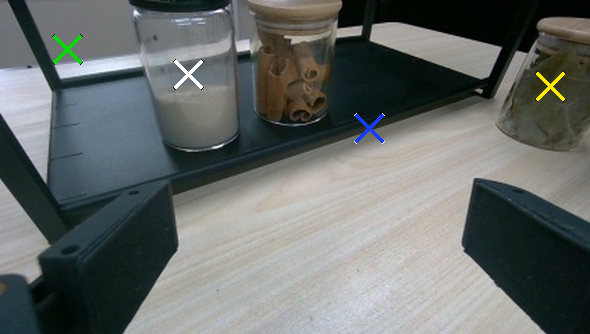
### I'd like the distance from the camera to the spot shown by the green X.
The spot shown by the green X sits about 141.5 centimeters away.

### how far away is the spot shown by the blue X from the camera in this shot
Looks like 25.9 centimeters.

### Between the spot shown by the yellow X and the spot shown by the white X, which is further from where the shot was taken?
I'd go with the spot shown by the yellow X.

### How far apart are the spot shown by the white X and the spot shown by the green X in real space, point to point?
167.4 centimeters

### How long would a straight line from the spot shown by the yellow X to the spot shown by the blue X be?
Looks like 13.7 centimeters.

